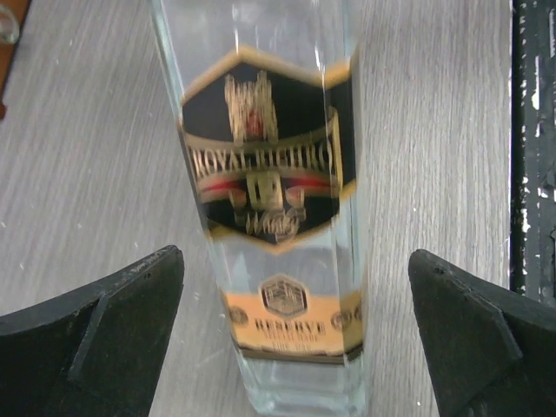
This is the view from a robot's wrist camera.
> What's the depth to the spot at x=83, y=389?
A: 16.1 cm B: 30.7 cm C: 8.4 cm D: 58.5 cm
C
> Which lies at a shorter distance from the camera: the spot at x=522, y=41 or the spot at x=295, y=181?
A: the spot at x=295, y=181 B: the spot at x=522, y=41
A
> Distance of the spot at x=66, y=208 relative to the spot at x=522, y=41?
A: 36.2 cm B: 22.5 cm C: 8.7 cm D: 14.0 cm
A
> What is the depth value of the spot at x=264, y=215?
A: 13.4 cm B: 6.1 cm
A
> Quick one: depth of the spot at x=437, y=178?
A: 40.6 cm B: 24.1 cm C: 68.3 cm D: 14.3 cm
B
> please estimate depth for the spot at x=66, y=208
A: 95.9 cm B: 30.4 cm C: 54.0 cm D: 170.4 cm
B
> From this vantage point, how far off is the spot at x=56, y=19?
A: 36.9 cm B: 11.9 cm C: 20.9 cm
A
